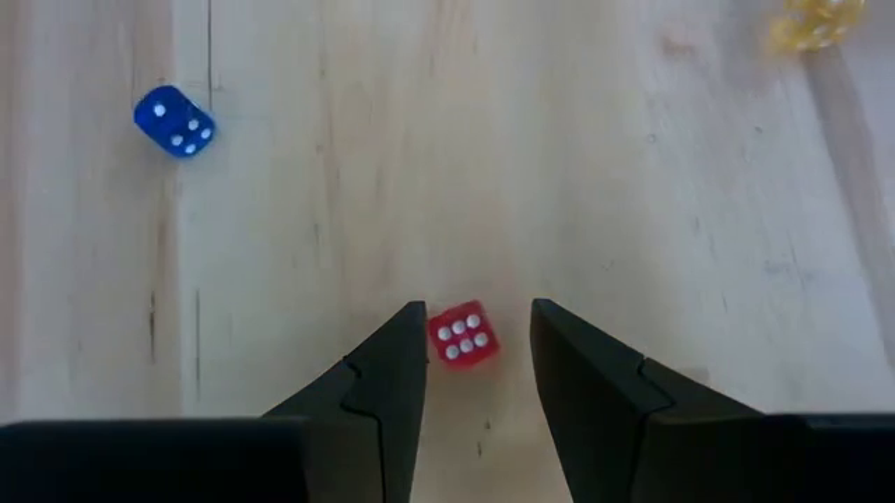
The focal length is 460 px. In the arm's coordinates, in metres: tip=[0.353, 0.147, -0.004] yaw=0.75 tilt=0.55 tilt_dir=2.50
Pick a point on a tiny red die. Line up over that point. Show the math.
Tiny red die: pixel (463, 336)
Spot straight below the gripper: (490, 329)
Offset right in the picture ≈ -0.006 m
Offset up in the picture ≈ -0.002 m
Picture right, in the arm's axes = (cos(yaw), sin(yaw)) = (cos(0.75), sin(0.75)) = (0.732, 0.682)
Picture up, in the arm's axes = (-sin(yaw), cos(yaw)) = (-0.682, 0.732)
Move = offset right × picture right + offset up × picture up = -0.006 × (0.732, 0.682) + (-0.002) × (-0.682, 0.732) = (-0.003, -0.006) m
Goal = tip + move = (0.353, 0.147) + (-0.003, -0.006) = (0.350, 0.141) m
Distance to move = √((-0.003)² + (-0.006)²) = 0.007 m
Lined up to begin with (within 0.02 m)? 0.007 < 0.02, so yes
